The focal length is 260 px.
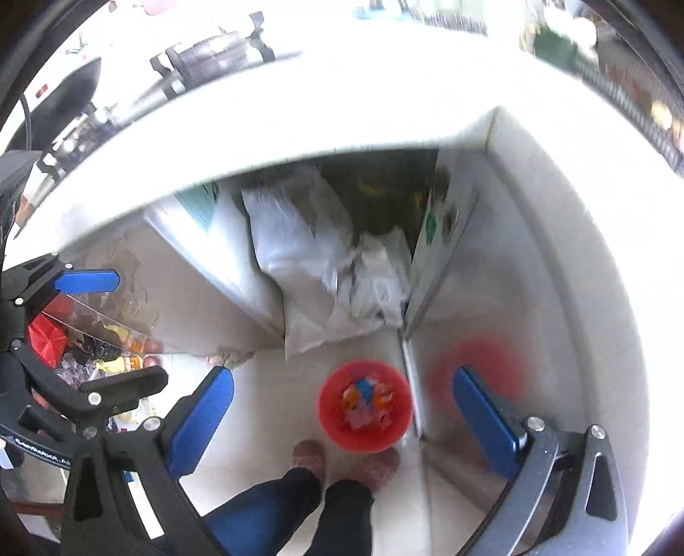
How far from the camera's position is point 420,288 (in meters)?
0.47

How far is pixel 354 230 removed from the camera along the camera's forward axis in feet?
1.85

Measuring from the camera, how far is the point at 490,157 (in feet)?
0.53

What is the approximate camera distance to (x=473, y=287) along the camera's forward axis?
263 millimetres

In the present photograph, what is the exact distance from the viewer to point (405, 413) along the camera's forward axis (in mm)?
561

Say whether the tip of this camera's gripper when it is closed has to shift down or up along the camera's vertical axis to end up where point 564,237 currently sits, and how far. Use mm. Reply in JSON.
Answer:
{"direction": "up", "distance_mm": 68}

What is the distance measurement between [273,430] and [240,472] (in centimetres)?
22.0

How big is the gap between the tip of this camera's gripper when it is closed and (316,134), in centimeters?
14.7

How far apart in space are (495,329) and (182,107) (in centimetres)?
33.9

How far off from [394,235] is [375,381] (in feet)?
1.37

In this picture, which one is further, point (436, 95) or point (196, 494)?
point (196, 494)

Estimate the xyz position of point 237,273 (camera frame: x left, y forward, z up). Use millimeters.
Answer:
(200, 457, 39)

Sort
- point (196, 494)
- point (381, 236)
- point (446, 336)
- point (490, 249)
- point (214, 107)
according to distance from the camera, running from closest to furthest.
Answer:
point (214, 107) < point (490, 249) < point (446, 336) < point (381, 236) < point (196, 494)

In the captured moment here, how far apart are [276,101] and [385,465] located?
0.83m

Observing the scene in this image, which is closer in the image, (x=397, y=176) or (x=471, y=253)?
(x=471, y=253)

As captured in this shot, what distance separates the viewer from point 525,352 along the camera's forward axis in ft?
0.55

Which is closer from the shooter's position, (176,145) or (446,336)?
(176,145)

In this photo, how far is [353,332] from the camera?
724 millimetres

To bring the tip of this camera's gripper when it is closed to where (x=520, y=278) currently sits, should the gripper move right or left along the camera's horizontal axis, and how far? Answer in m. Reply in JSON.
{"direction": "right", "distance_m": 0.134}

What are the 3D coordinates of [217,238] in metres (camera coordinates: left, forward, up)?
(0.207, 0.379, 0.090)

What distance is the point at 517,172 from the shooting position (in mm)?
132

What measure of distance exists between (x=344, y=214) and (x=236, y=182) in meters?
0.23

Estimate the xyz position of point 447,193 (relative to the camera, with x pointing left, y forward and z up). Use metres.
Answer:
(-0.121, 0.270, 0.118)

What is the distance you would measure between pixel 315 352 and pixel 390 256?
18.16 inches

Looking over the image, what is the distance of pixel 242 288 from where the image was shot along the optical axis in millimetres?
468

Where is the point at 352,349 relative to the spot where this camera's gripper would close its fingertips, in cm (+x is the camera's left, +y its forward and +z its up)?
(-2.5, 71.9, -14.9)

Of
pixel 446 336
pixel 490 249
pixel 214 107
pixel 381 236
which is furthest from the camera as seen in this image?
pixel 381 236
